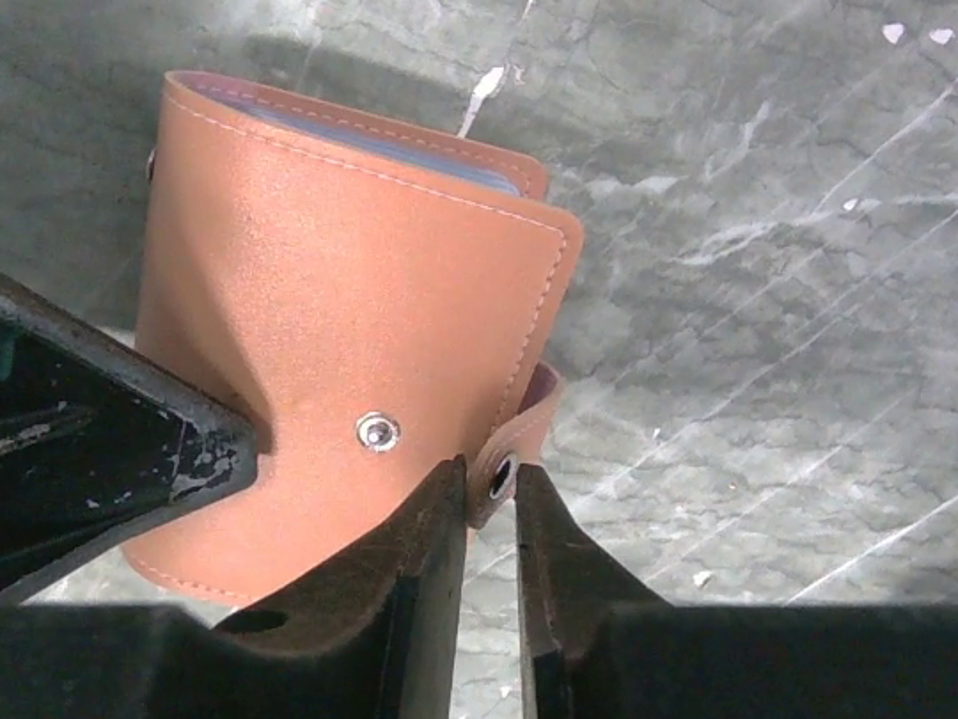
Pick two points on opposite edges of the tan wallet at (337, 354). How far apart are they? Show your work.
Actual size ≈ 8.6 cm
Edge pixels: (137, 328), (561, 385)
Apparent size = √((561 − 137)² + (385 − 328)²) = 428 px
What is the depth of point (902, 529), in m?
0.22
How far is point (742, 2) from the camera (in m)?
0.15
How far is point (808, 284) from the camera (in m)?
0.18
